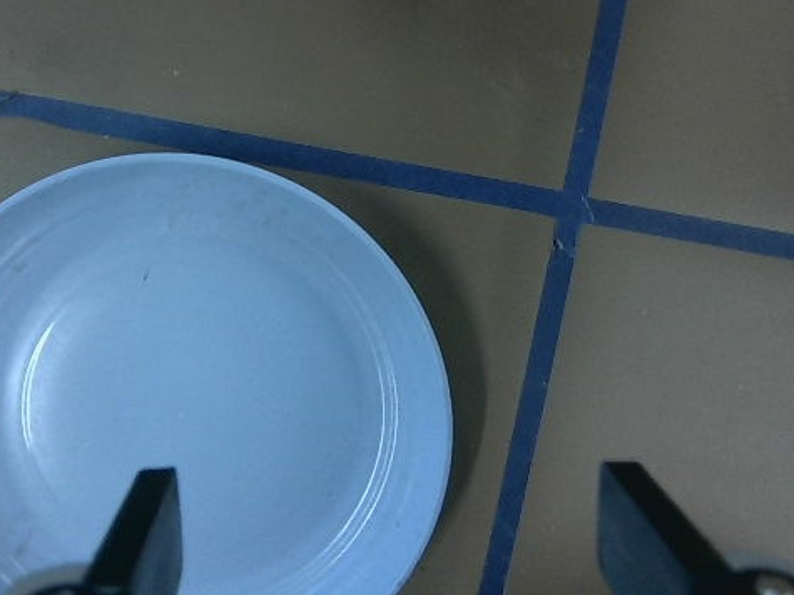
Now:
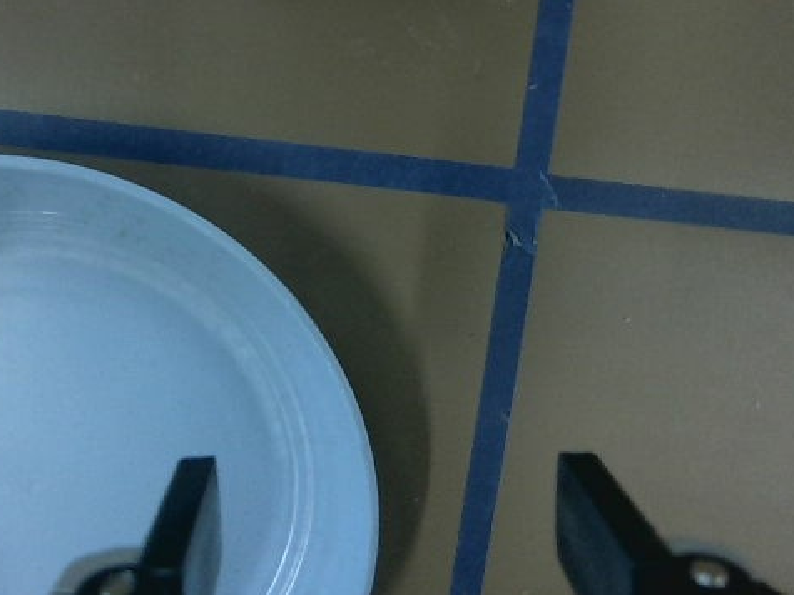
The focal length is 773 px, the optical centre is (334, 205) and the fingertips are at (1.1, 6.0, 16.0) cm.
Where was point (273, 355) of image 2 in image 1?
[374, 322]
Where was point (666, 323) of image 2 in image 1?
[671, 318]
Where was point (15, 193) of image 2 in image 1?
[194, 183]
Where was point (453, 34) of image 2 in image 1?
[523, 87]
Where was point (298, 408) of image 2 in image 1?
[390, 365]
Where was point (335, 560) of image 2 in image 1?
[410, 486]
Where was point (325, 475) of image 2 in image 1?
[407, 419]
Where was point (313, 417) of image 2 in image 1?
[402, 372]
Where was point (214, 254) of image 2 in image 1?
[340, 241]
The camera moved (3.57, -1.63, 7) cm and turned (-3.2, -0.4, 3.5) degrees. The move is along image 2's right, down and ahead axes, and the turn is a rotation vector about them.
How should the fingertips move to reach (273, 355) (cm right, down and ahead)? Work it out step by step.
Same point in image 1: (374, 322)
Lens distortion: small
Without the rotation = (374, 322) rotated by (3.2, 0.4, -3.5) degrees = (385, 275)
Disparity in x = 385 - 273 = 112 px
Pixels from centre = 385 - 334 = 51 px
Depth = (focal length · move right - pixels from centre · move ahead) / disparity = (773 · 3.57 - 51 · 7) / 112 = (2759.61 - 357) / 112 = 2402.61 / 112 = 21.5 cm
Right of the camera = (x - centre x) · depth / focal length = (273 - 334) · 21.5 / 773 = -1.7 cm
Down from the camera = (y - centre y) · depth / focal length = (355 - 205) · 21.5 / 773 = 4.2 cm
From the fingertips = (right, down, depth) - fingertips = (-1.7, 4.2, 21.5) - (1.1, 6.0, 16.0) = (-2.8, -1.8, 5.5) cm
Between the fingers? no
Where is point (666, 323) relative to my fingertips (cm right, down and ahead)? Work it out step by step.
Same point in image 1: (671, 318)
Lens distortion: small
Without the rotation = (671, 318) rotated by (3.2, 0.4, -3.5) degrees = (680, 254)
Disparity in y = 254 - 323 = -69 px
Pixels from centre = 254 - 205 = 49 px
Depth = (focal length · move down - pixels from centre · move ahead) / disparity = (773 · (-1.63) - 49 · 7) / (-69) = (-1259.99 - 343) / (-69) = -1602.99 / (-69) = 23.2 cm
Right of the camera = (x - centre x) · depth / focal length = (666 - 334) · 23.2 / 773 = 10.0 cm
Down from the camera = (y - centre y) · depth / focal length = (323 - 205) · 23.2 / 773 = 3.5 cm
From the fingertips = (right, down, depth) - fingertips = (10.0, 3.5, 23.2) - (1.1, 6.0, 16.0) = (8.9, -2.5, 7.2) cm
Between the fingers? no
